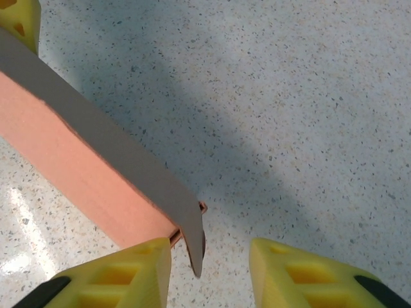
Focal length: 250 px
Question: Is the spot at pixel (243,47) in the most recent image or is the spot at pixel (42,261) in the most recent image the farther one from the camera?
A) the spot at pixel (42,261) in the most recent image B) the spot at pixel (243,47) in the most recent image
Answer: B)

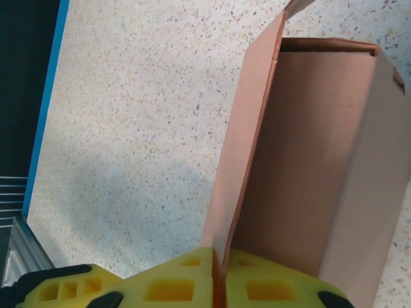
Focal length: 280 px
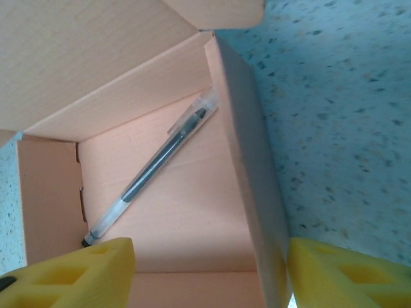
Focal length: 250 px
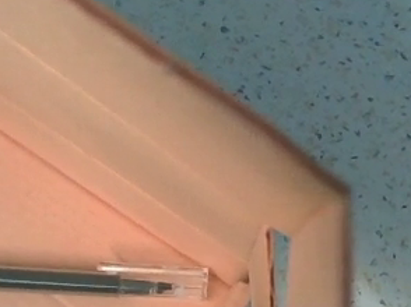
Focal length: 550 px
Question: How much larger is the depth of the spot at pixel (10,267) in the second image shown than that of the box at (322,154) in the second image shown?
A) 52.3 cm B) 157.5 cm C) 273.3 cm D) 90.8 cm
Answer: A)

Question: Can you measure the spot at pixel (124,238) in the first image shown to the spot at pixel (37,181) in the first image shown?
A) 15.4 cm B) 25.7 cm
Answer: A)

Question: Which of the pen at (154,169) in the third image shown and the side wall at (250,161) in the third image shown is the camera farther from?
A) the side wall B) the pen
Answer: B)

